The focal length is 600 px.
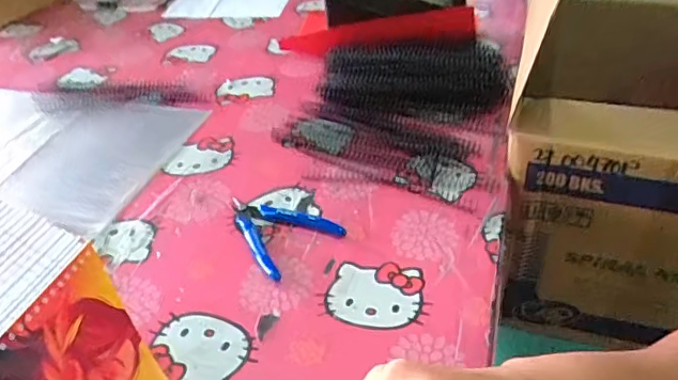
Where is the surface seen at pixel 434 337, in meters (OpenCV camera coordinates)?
(0.074, 0.114, 0.461)

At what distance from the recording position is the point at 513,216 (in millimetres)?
645

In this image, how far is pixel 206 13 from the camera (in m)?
1.059

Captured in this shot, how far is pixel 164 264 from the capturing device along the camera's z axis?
54.7 centimetres

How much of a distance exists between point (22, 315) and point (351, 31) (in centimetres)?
61.2

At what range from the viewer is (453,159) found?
0.637 m

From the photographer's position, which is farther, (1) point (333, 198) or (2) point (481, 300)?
(1) point (333, 198)

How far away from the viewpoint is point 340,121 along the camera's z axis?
0.710 m

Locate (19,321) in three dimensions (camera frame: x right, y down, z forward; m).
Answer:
(-0.167, 0.069, 0.314)

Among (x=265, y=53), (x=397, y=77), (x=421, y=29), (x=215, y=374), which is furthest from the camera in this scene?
(x=265, y=53)

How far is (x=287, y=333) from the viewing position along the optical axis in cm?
47.5

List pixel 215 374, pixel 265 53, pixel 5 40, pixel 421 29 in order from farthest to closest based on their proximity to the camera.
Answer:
pixel 5 40 > pixel 265 53 > pixel 421 29 > pixel 215 374

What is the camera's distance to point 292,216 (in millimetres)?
574

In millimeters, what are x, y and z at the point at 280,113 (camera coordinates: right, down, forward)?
(-73, -96, 751)

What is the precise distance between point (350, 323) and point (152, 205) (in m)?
0.260

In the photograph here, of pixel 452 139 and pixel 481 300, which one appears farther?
pixel 452 139

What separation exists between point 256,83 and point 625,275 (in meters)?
0.520

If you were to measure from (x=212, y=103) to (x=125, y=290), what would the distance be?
1.103ft

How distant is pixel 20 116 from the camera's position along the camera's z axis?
826 millimetres

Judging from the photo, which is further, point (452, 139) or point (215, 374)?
point (452, 139)

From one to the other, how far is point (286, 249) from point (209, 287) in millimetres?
78

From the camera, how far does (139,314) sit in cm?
50.1

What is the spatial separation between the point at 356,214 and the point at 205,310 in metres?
0.173
